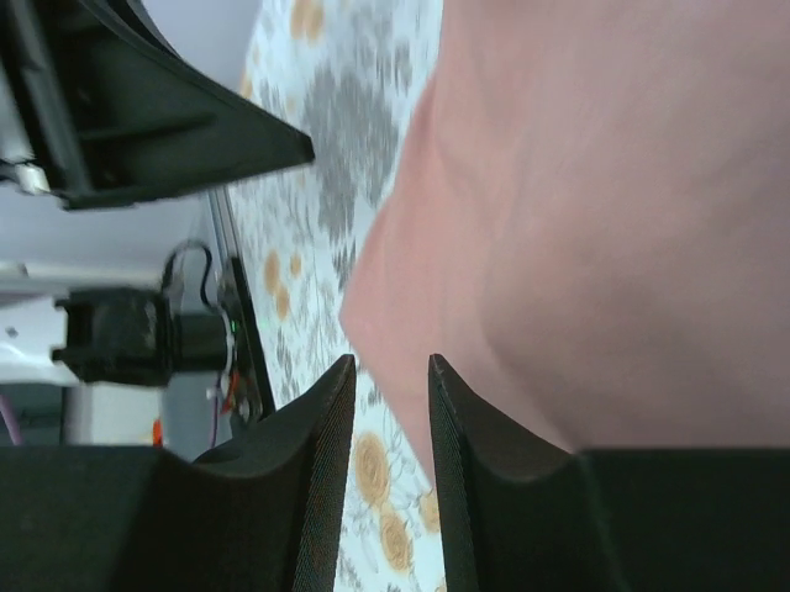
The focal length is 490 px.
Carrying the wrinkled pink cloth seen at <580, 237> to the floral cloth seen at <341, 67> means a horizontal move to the left in the frame.
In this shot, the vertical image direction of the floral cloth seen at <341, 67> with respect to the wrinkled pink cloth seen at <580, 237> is up.
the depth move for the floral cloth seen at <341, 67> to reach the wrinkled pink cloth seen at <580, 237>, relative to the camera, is closer
